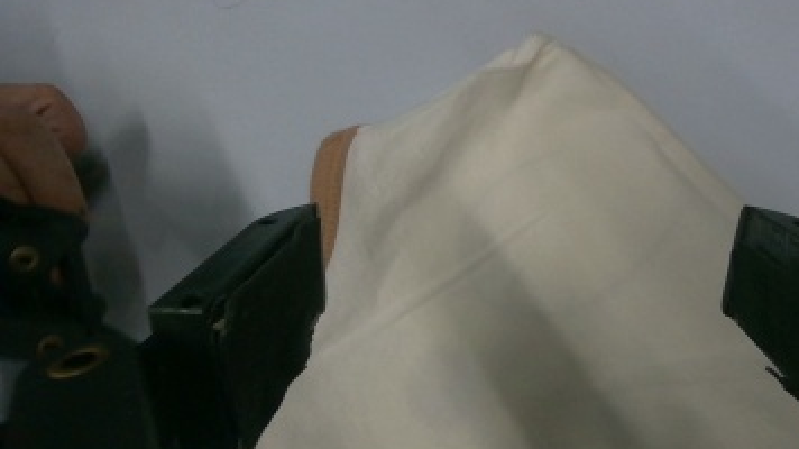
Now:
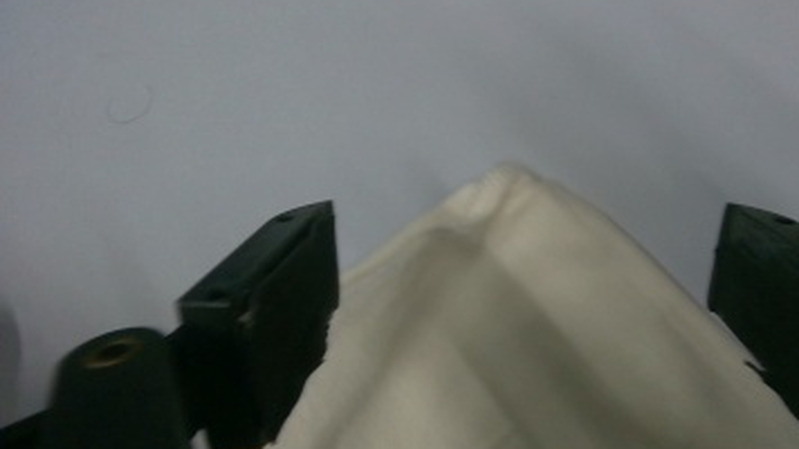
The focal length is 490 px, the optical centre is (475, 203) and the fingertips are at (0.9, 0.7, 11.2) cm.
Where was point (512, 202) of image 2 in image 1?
[542, 59]
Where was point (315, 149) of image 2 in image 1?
[380, 23]
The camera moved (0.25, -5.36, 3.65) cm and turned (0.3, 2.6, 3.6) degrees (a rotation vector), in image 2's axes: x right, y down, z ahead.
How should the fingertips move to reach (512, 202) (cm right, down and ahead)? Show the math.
Same point in image 1: (542, 59)
Lens distortion: small
Corrected for the turn = (542, 59) rotated by (-0.3, -2.6, -3.6) degrees = (510, 59)
Disparity in y = 59 - 202 = -143 px
Pixels from centre = 59 - 203 = -144 px
Depth = (focal length × move down - pixels from centre × move ahead) / disparity = (490 × (-5.36) - (-144) × 3.65) / (-143) = (-2626.4 - (-525.6)) / (-143) = -2100.8 / (-143) = 14.7 cm
Right of the camera = (x - centre x) × depth / focal length = (512 - 475) × 14.7 / 490 = 1.1 cm
Down from the camera = (y - centre y) × depth / focal length = (202 - 203) × 14.7 / 490 = 0.0 cm
From the fingertips = (right, down, depth) - fingertips = (1.1, 0.0, 14.7) - (0.9, 0.7, 11.2) = (0.2, -0.7, 3.5) cm
Between the fingers? no
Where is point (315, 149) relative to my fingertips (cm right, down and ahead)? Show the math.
Same point in image 1: (380, 23)
Lens distortion: small
Corrected for the turn = (380, 23) rotated by (-0.3, -2.6, -3.6) degrees = (346, 31)
Disparity in y = 31 - 149 = -118 px
Pixels from centre = 31 - 203 = -172 px
Depth = (focal length × move down - pixels from centre × move ahead) / disparity = (490 × (-5.36) - (-172) × 3.65) / (-118) = (-2626.4 - (-627.8)) / (-118) = -1998.6 / (-118) = 16.9 cm
Right of the camera = (x - centre x) × depth / focal length = (315 - 475) × 16.9 / 490 = -5.5 cm
Down from the camera = (y - centre y) × depth / focal length = (149 - 203) × 16.9 / 490 = -1.9 cm
From the fingertips = (right, down, depth) - fingertips = (-5.5, -1.9, 16.9) - (0.9, 0.7, 11.2) = (-6.4, -2.6, 5.7) cm
Between the fingers? no
